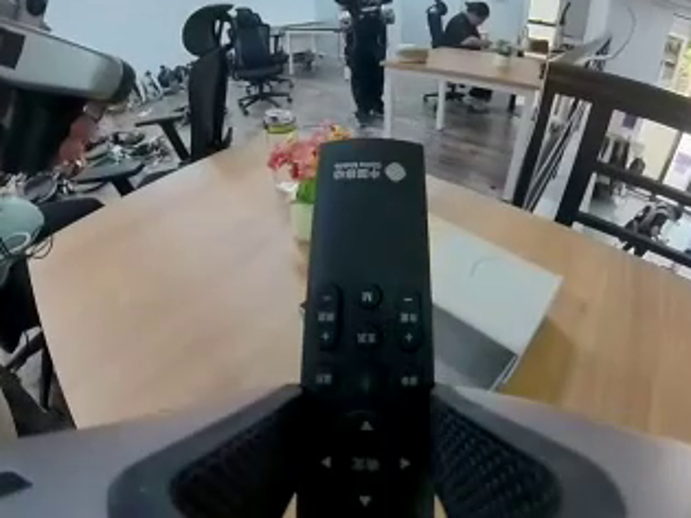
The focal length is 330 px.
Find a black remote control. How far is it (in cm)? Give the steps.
Pixel: (365, 356)
Endpoints: (303, 356), (430, 358)
Apparent span = √((430 − 303)² + (358 − 356)²) = 127 px
Actual span ≈ 4.1 cm
Distance = focal length × actual span / apparent span = 330 × 4.1 / 127 = 10.7 cm
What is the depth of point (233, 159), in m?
0.86
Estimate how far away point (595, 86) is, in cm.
69.2
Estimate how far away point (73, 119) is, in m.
0.16
